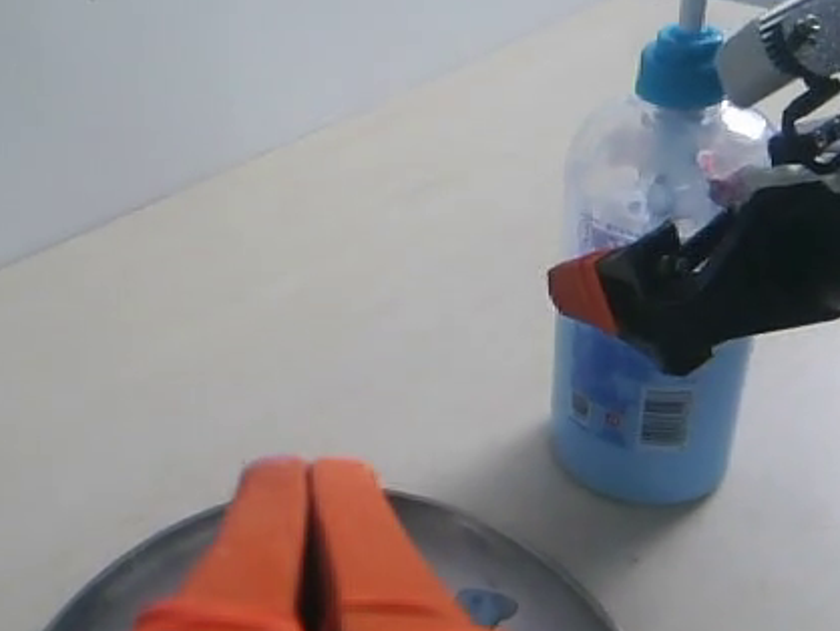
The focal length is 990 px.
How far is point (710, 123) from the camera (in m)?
0.377
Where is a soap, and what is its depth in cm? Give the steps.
Position in the image: (485, 605)
Endpoints: (456, 592), (508, 618)
Apparent size = √((508 − 456)² + (618 − 592)²) = 58 px
Real size ≈ 2.4 cm
Depth = focal length × real size ÷ apparent size = 990 × 2.4 ÷ 58 = 41.0 cm
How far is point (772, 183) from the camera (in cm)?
32.3
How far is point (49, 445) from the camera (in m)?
0.545
